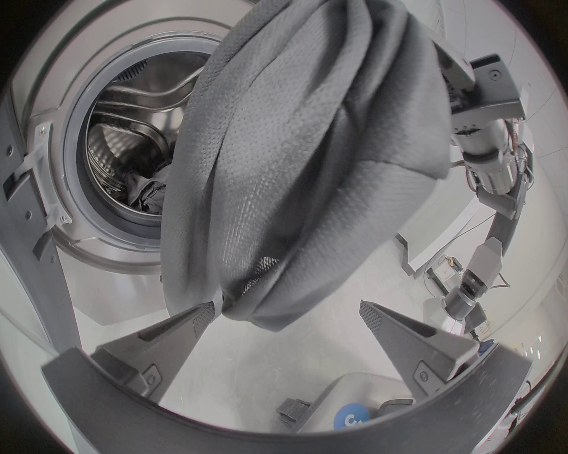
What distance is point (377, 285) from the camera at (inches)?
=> Point (377, 285) has a depth from the camera of 40 in.
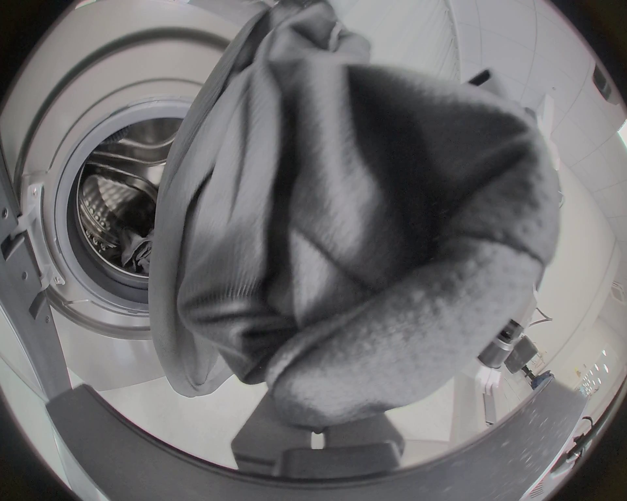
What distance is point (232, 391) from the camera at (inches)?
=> Point (232, 391) has a depth from the camera of 15 in.
